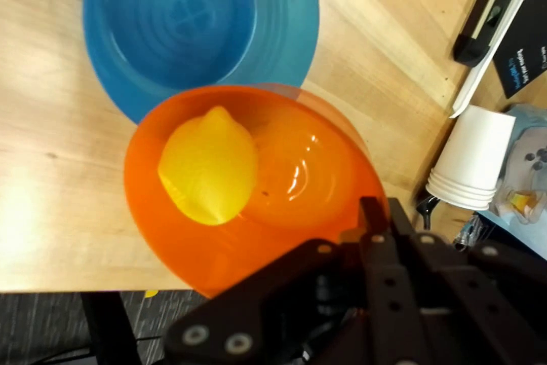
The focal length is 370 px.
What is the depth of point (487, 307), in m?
0.088
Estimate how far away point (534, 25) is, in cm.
43.1
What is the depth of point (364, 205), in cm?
15.8
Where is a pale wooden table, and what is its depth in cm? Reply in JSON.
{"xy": [47, 202], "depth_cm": 21.7}
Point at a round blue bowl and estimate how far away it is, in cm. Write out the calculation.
Location: (193, 47)
Endpoints: (91, 61), (311, 61)
Span in the image = 311 − 91 = 220 px
Physical span ≈ 13.1 cm
Depth = focal length × physical span ÷ span in the image = 370 × 13.1 ÷ 220 = 22.0 cm
